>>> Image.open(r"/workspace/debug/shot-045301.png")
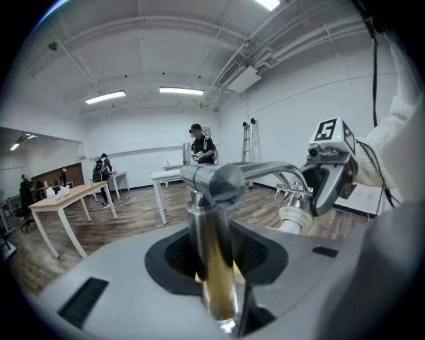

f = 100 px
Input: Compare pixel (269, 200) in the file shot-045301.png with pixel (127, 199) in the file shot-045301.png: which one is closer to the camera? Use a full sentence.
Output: Of pixel (269, 200) in the file shot-045301.png and pixel (127, 199) in the file shot-045301.png, the shallower in depth is pixel (269, 200) in the file shot-045301.png.
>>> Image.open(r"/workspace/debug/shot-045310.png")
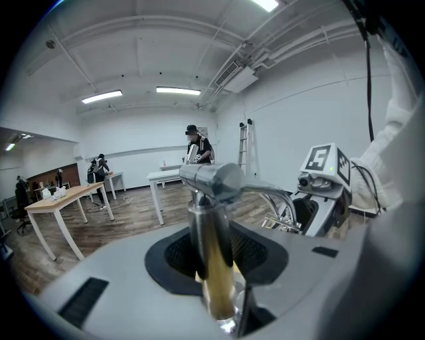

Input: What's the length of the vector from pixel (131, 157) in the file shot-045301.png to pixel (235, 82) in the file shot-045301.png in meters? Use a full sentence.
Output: A straight line from pixel (131, 157) in the file shot-045301.png to pixel (235, 82) in the file shot-045301.png would be 4.30 meters long.
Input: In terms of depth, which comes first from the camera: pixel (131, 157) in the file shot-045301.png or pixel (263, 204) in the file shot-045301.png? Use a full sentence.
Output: The nearer to the camera, of pixel (131, 157) in the file shot-045301.png and pixel (263, 204) in the file shot-045301.png, is pixel (263, 204) in the file shot-045301.png.
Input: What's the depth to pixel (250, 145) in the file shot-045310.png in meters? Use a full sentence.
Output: From the lens, pixel (250, 145) in the file shot-045310.png is about 2.73 meters away.
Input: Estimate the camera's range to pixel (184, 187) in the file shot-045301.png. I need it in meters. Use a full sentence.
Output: The range from the camera to pixel (184, 187) in the file shot-045301.png is 3.28 meters.
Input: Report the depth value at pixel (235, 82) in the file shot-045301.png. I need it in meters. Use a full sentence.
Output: The depth of pixel (235, 82) in the file shot-045301.png is 2.11 meters.
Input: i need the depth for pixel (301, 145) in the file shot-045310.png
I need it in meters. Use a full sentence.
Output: The z-distance from the camera to pixel (301, 145) in the file shot-045310.png is 1.64 meters.
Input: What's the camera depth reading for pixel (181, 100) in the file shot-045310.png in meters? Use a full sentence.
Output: The range from the camera to pixel (181, 100) in the file shot-045310.png is 3.30 meters.
